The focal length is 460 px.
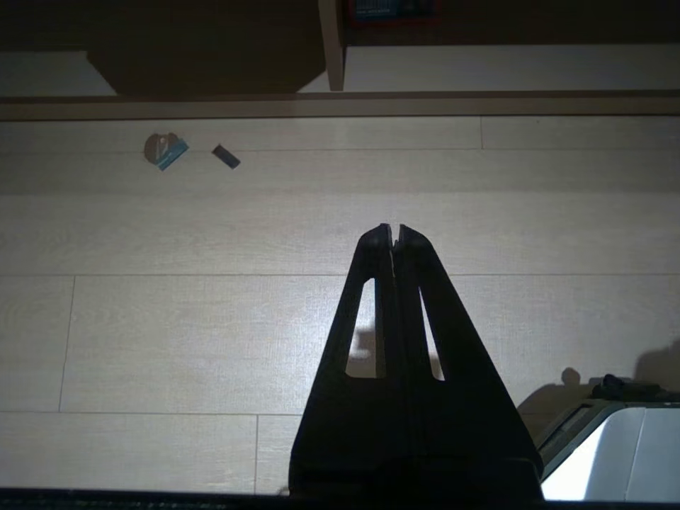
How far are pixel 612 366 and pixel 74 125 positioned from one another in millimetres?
899

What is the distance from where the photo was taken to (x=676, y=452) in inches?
15.11

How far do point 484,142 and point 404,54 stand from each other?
180 mm

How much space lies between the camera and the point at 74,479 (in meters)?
0.649

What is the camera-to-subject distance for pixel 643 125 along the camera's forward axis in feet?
2.304

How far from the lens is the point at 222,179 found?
72.4cm

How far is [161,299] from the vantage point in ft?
2.265

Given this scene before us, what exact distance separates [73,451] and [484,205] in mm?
694

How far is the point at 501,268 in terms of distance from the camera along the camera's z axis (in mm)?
672

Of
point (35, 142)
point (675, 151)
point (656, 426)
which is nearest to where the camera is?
point (656, 426)

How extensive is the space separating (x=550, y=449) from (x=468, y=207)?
0.372 m

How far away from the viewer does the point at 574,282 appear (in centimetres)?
66.3

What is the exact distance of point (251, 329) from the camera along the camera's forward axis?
67.3cm

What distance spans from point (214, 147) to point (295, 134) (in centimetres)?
12.9

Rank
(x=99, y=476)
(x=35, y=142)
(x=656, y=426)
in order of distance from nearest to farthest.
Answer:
(x=656, y=426) → (x=99, y=476) → (x=35, y=142)

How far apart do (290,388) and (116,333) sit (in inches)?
10.67

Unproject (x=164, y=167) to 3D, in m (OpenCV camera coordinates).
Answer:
(-0.274, -0.137, 0.733)

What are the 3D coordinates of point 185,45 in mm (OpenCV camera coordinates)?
(-225, -307, 684)

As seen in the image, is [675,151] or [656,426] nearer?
[656,426]

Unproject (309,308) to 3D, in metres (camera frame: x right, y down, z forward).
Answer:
(-0.044, 0.078, 0.676)

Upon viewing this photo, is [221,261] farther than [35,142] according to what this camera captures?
No

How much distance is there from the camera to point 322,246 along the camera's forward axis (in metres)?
0.694

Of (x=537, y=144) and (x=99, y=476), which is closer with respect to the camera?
(x=99, y=476)
